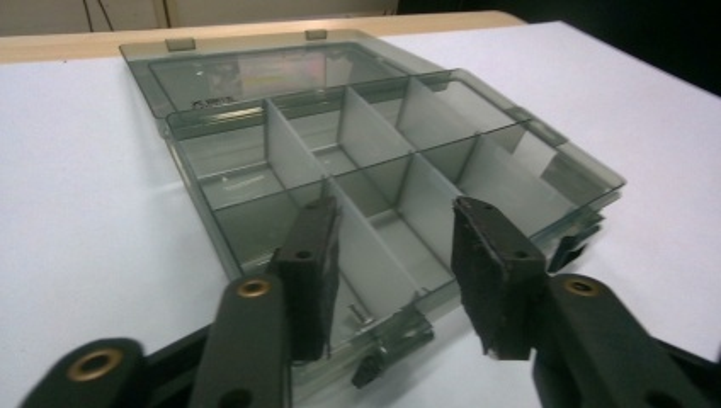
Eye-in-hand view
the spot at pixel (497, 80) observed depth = 0.35 metres
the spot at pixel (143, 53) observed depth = 0.26 metres
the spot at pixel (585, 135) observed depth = 0.31 metres
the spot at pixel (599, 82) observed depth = 0.40 metres
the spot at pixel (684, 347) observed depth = 0.18 metres
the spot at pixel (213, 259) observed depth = 0.17 metres
